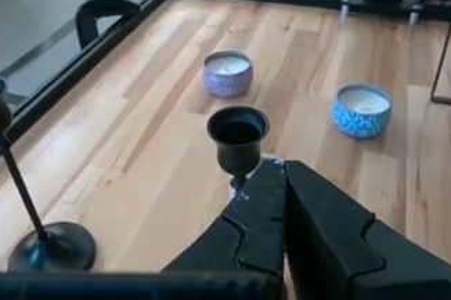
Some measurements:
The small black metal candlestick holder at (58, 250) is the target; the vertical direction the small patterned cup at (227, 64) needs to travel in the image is down.
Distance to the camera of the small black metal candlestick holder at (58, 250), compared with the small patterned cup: closer.
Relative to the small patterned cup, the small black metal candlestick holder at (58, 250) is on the left in the image.
